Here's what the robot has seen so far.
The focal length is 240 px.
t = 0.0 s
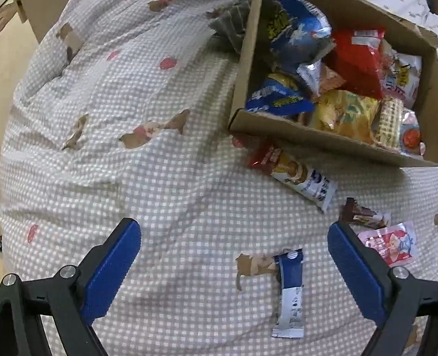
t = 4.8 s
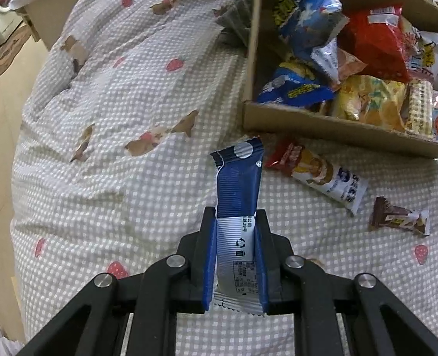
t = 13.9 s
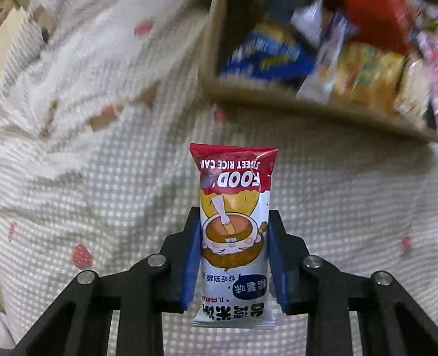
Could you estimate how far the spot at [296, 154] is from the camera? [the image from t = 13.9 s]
21.2 cm
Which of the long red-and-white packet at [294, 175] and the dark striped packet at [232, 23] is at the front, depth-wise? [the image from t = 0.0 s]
The long red-and-white packet
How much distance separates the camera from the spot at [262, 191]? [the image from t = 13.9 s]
10.4 cm
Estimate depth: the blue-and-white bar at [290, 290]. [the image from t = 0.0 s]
19.6 cm
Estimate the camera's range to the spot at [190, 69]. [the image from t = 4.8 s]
27.0 cm
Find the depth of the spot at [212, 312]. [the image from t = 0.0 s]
19.3 cm
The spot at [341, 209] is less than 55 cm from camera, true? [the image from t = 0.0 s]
Yes
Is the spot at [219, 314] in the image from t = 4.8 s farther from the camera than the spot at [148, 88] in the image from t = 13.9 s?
No
